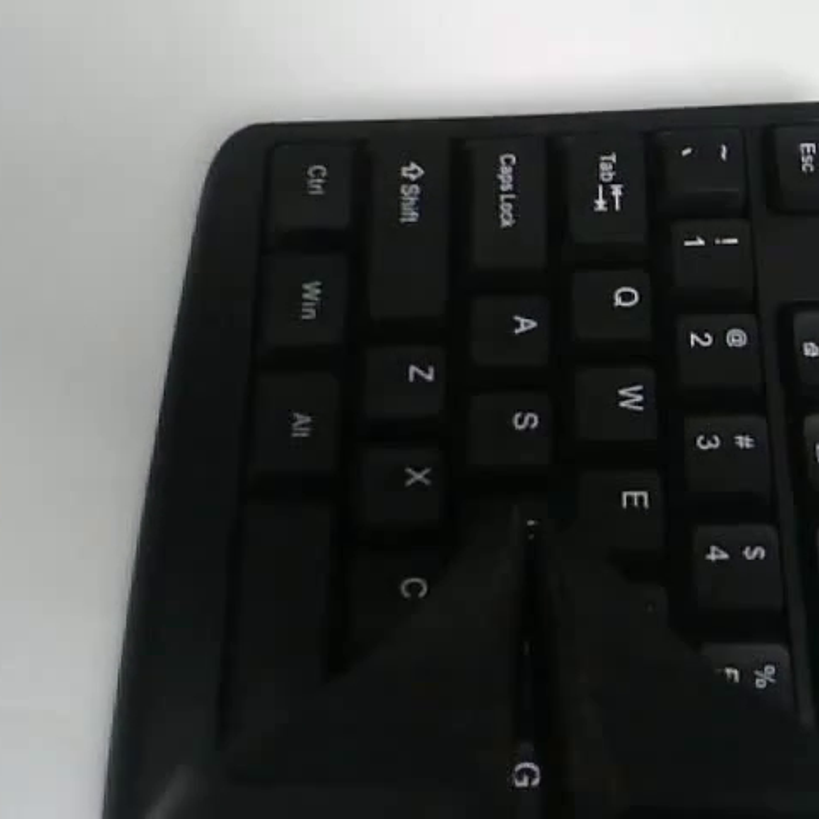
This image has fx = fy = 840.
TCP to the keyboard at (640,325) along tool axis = 4.6 cm
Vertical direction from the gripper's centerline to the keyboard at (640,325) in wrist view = up
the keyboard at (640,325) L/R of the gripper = right
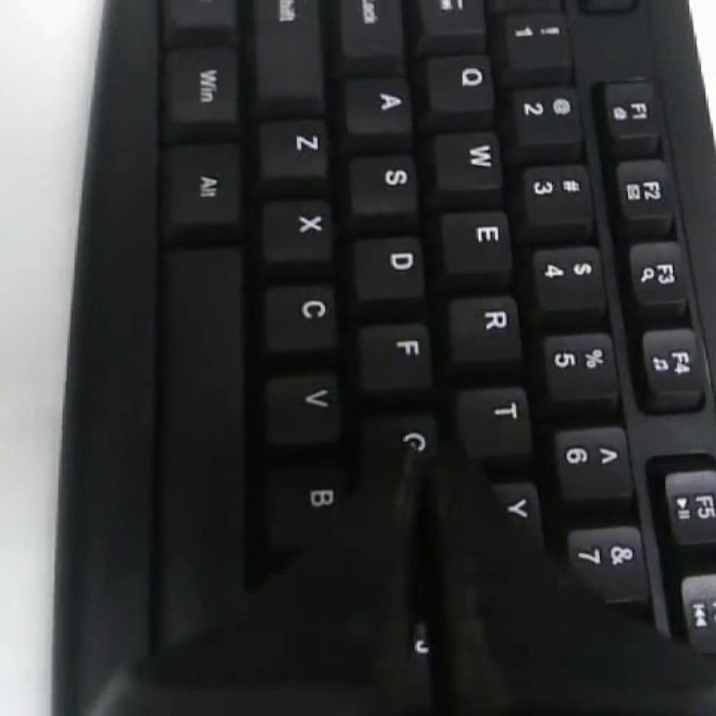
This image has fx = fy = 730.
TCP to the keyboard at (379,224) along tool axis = 5.6 cm
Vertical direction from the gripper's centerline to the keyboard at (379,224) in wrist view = up
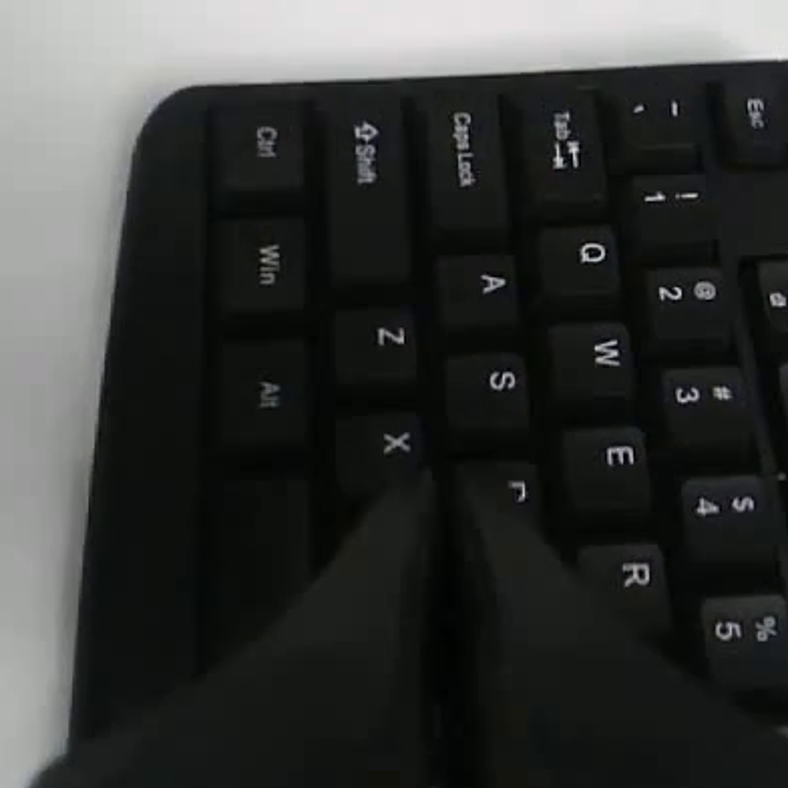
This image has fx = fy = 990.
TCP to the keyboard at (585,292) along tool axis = 6.8 cm
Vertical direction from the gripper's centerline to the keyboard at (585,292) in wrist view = up
